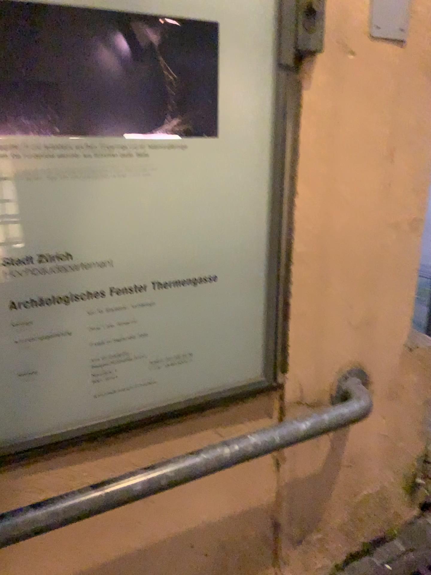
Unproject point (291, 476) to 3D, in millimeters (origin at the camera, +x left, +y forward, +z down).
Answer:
(-159, 988, 402)

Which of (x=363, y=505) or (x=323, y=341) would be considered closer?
(x=323, y=341)

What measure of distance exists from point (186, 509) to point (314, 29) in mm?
848

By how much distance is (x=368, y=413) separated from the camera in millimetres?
1009

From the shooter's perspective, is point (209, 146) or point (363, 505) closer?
point (209, 146)

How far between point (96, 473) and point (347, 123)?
2.34 ft

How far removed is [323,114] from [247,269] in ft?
0.93

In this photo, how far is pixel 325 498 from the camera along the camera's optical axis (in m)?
1.06

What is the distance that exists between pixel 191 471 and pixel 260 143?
0.52m

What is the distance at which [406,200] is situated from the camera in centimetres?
93

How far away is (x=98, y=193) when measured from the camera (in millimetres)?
659

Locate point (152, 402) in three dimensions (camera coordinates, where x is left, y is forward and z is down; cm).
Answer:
(10, 78, 20)

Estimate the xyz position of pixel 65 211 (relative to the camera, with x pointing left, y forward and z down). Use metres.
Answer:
(0.20, 0.64, -0.09)

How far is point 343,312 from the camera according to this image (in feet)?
3.05

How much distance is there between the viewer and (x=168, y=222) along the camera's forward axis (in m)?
0.71

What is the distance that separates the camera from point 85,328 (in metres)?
0.70

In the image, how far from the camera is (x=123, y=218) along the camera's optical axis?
68 centimetres

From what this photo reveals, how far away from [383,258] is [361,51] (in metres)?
0.38

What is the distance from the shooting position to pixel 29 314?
0.66 meters

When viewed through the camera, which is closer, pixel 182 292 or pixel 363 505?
pixel 182 292

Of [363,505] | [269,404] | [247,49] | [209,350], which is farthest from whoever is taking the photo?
[363,505]

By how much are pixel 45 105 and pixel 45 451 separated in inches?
22.1

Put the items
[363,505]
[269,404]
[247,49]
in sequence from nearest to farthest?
[247,49], [269,404], [363,505]
